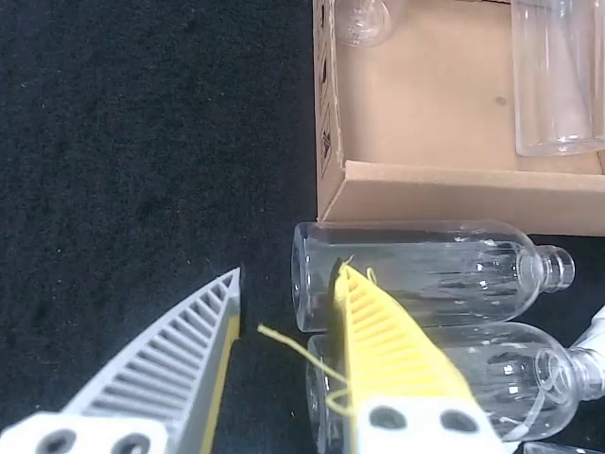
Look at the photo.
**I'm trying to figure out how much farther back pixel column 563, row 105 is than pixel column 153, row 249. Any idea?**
Approx. 4.6 cm

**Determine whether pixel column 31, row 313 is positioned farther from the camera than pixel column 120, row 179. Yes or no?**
No

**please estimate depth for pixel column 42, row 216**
Approx. 20.0 cm

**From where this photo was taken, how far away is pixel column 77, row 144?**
Approx. 21.7 cm

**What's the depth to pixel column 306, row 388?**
Approx. 17.8 cm

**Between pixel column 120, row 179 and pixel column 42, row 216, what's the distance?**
Approx. 3.8 cm

